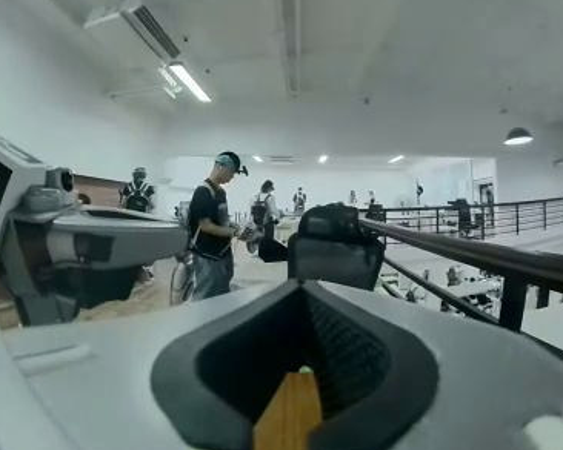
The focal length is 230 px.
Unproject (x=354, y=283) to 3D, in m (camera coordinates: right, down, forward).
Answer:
(0.326, 0.274, 1.034)

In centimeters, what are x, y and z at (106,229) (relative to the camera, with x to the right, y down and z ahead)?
(-13.0, 0.9, 15.5)

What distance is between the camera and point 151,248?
0.181m

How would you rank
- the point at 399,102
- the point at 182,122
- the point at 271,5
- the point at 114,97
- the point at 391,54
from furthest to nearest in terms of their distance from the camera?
1. the point at 182,122
2. the point at 399,102
3. the point at 114,97
4. the point at 391,54
5. the point at 271,5

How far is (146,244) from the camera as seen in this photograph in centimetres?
17.8

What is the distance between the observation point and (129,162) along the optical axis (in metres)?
3.815

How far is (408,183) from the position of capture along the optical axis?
478.1cm

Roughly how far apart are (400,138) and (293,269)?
4.103 m

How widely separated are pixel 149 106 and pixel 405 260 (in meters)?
6.419

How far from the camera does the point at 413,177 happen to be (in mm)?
4784

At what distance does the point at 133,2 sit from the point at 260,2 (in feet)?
4.653

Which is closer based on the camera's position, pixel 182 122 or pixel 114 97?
pixel 114 97

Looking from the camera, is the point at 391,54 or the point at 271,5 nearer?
the point at 271,5

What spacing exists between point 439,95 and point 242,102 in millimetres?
4127

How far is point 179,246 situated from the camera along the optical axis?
197 mm

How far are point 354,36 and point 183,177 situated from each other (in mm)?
4487

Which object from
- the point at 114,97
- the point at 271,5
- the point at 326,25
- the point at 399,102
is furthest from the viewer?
the point at 399,102

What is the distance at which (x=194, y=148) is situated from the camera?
15.246 ft

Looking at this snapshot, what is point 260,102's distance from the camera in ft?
13.949

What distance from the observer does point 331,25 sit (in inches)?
88.38

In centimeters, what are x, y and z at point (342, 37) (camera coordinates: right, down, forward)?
(83.2, -259.8, 246.7)

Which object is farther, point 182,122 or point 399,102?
point 182,122

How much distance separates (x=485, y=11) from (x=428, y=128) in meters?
2.566
